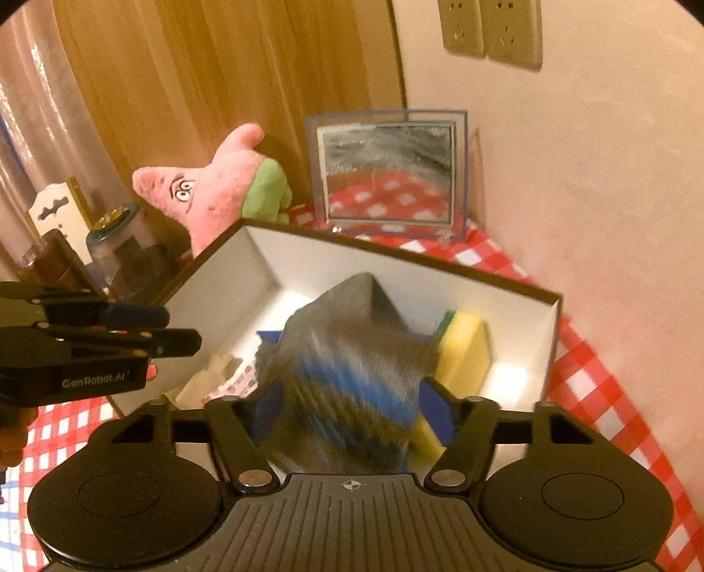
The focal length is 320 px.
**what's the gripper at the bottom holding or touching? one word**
Cloth

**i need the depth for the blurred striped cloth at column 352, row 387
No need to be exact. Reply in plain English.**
About 23 cm.

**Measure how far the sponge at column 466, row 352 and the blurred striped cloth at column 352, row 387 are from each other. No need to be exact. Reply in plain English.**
That's roughly 9 cm.

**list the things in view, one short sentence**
There's an open box with a cloth and a yellow item in it, a pink starfish plush, a framed stand, a jar, a checkered tablecloth, wall outlets and two black grippers.

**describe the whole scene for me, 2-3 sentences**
A black gripper reaches over an open box with a white interior, where a dark grey and blue cloth sits next to a yellow block-shaped item. The box is on a red and white checkered tablecloth, with a pink plush toy and a clear framed stand behind it. A second black gripper arm labelled GenRobot.AI comes in from the left.

